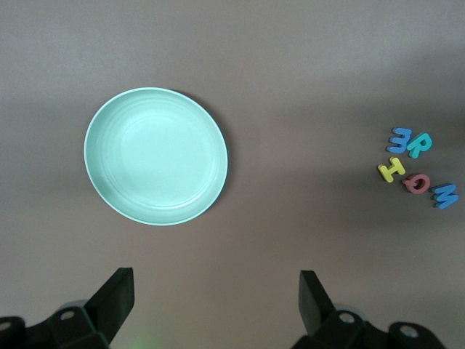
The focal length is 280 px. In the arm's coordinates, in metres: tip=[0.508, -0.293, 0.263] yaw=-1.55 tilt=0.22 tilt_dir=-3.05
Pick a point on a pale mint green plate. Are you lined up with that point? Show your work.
Pale mint green plate: pixel (155, 155)
Spot straight below the gripper: (224, 169)
Error right in the image ≈ -0.101 m
Error up in the image ≈ 0.016 m
Image right, in the arm's axes = (cos(yaw), sin(yaw)) = (cos(-1.55), sin(-1.55)) = (0.021, -1.000)
Image up, in the arm's axes = (-sin(yaw), cos(yaw)) = (1.000, 0.021)
Move = error right × image right + error up × image up = -0.101 × (0.021, -1.000) + 0.016 × (1.000, 0.021) = (0.014, 0.101) m
New position = tip + move = (0.508, -0.293) + (0.014, 0.101) = (0.522, -0.192) m
Length of the move = √(0.014² + 0.101²) = 0.102 m
Lined up (within 0.02 m)? 0.102 ≥ 0.02, so no
